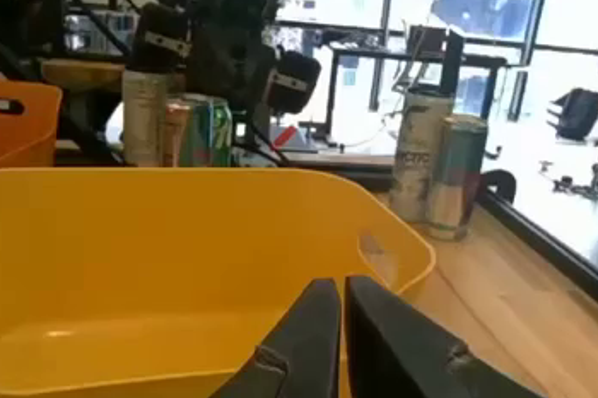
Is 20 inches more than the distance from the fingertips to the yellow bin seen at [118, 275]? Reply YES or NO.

YES.

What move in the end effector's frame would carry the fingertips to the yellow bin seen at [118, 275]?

Left by 5.6 inches, then down by 5.1 inches, then forward by 10.5 inches.

